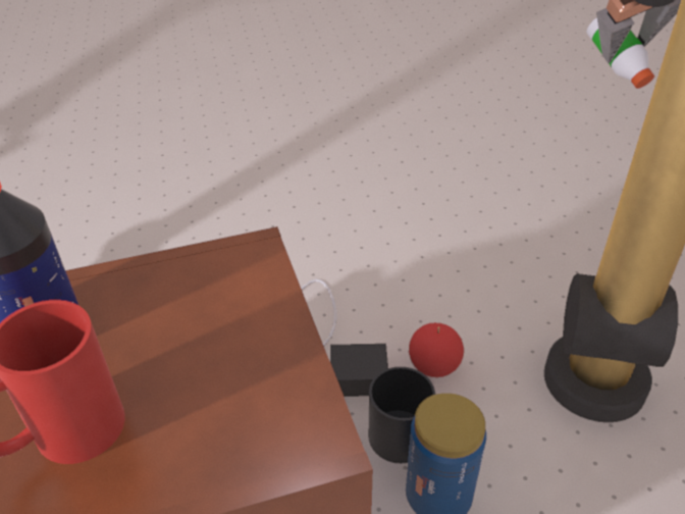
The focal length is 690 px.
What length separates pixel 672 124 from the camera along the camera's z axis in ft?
2.147

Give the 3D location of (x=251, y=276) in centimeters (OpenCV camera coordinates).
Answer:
(-8.5, 1.8, 63.6)

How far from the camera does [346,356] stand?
3.073 feet

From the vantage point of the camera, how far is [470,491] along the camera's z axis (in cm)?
76.0

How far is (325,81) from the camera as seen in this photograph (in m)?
1.602

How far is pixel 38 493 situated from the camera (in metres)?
0.475

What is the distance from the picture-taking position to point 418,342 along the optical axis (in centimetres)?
92.3

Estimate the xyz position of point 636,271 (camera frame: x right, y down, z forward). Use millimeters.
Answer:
(324, 16, 762)

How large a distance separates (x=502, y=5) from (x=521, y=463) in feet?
4.740

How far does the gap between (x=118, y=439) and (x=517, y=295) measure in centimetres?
71.8

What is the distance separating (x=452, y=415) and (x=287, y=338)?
0.788ft

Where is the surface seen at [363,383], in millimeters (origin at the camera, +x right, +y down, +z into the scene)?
(28, 169, 912)

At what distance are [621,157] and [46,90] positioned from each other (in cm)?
127.2

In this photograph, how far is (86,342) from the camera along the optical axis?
444 millimetres

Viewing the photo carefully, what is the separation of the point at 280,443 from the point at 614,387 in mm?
552

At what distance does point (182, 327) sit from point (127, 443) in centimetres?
11.6

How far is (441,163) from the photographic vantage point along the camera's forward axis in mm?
1342

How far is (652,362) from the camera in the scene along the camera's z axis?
0.829 metres
